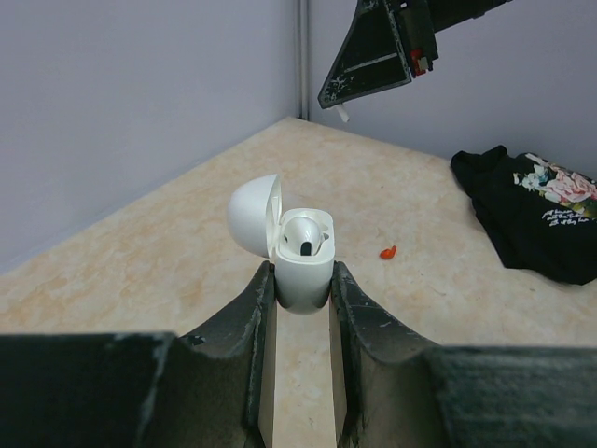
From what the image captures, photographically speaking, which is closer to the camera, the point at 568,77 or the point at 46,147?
the point at 46,147

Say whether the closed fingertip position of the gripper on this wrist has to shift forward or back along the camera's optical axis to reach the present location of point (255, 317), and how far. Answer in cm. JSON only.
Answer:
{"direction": "back", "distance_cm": 5.9}

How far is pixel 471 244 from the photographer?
0.545 metres

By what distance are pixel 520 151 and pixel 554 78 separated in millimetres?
140

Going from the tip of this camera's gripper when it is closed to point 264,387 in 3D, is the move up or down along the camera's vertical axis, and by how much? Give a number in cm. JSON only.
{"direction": "down", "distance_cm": 2.3}

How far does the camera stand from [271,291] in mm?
116

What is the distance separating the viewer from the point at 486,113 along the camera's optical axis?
2.319 feet

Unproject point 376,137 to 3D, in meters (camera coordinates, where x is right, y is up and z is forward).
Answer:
(0.176, 0.209, 0.878)

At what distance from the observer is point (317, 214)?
13.2 cm

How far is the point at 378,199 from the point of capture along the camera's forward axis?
0.641 metres

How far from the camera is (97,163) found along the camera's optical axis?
582mm

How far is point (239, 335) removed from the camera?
7.9 cm

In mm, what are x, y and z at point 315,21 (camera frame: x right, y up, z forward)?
(28, 459, 820)

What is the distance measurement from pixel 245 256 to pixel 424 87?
51.9 centimetres

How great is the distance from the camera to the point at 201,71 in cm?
67.8

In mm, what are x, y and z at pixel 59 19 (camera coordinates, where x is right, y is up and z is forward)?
(-319, 269, 472)

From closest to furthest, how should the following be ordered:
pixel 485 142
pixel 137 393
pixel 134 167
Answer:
1. pixel 137 393
2. pixel 134 167
3. pixel 485 142

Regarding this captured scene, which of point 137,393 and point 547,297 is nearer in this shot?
point 137,393

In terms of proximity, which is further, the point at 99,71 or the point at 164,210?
the point at 164,210

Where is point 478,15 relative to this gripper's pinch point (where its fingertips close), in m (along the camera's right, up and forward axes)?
(0.126, 0.170, 0.110)

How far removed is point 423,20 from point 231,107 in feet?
1.905

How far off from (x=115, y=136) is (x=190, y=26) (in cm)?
23.2

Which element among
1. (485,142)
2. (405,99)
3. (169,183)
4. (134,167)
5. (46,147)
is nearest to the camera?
(46,147)

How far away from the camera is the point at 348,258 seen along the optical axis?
0.526 m

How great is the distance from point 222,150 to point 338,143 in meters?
0.255

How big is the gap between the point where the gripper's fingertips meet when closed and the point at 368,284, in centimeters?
35.3

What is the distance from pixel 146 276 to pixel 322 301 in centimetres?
44.1
